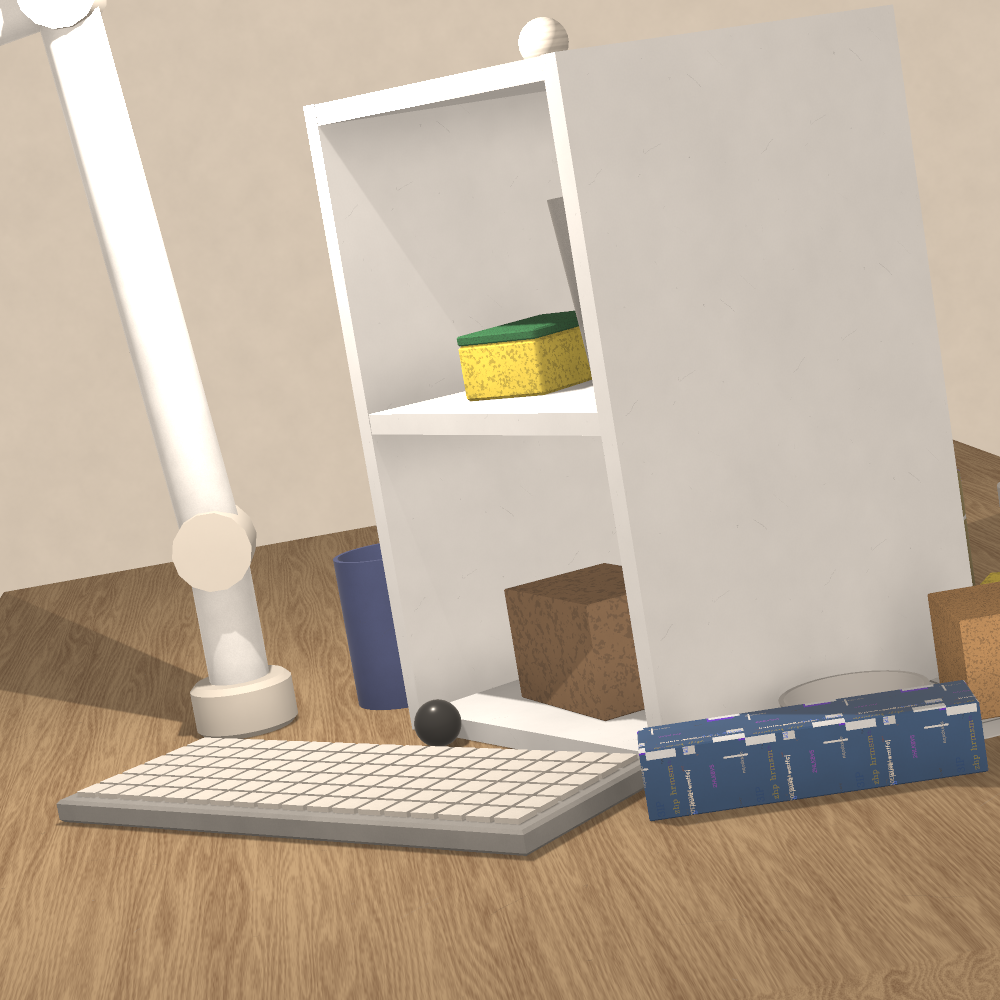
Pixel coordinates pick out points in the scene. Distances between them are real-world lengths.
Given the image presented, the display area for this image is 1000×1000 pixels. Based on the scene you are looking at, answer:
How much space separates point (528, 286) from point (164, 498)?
2482 millimetres

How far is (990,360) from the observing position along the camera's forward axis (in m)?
3.938

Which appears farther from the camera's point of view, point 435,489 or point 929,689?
point 435,489

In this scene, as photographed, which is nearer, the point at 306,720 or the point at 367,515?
the point at 306,720

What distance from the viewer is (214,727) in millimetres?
1549

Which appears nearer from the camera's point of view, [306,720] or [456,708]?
[456,708]

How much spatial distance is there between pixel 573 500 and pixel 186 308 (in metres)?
2.427

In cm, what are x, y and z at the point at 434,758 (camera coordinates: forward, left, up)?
(134.5, 3.8, -15.0)

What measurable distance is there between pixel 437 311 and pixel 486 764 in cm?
32.0

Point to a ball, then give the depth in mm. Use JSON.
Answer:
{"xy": [542, 37], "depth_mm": 1452}

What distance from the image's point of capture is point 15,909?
1.247 m

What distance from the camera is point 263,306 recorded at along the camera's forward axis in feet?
12.756

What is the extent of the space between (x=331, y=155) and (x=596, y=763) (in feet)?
1.374

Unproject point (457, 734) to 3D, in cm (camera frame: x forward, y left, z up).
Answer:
(143.4, 2.6, -14.5)

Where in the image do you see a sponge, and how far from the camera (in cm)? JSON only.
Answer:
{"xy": [524, 358], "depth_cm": 139.5}

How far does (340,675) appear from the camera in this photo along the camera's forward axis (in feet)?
5.553

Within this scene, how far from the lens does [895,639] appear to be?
1.383m

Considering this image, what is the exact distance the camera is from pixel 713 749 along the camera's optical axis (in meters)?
1.206

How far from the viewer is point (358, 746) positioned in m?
1.402
